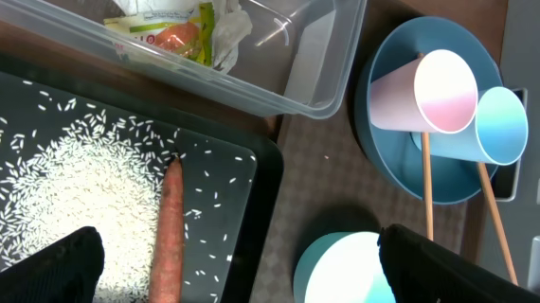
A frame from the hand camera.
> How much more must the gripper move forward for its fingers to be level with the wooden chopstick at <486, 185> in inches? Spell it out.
eight inches
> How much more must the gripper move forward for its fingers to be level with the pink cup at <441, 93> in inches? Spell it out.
nine inches
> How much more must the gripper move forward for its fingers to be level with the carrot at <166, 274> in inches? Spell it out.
four inches
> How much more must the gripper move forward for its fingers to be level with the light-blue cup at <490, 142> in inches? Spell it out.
eight inches
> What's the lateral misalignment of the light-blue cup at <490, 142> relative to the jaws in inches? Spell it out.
right by ten inches
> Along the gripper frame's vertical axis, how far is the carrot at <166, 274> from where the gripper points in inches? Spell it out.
down by six inches
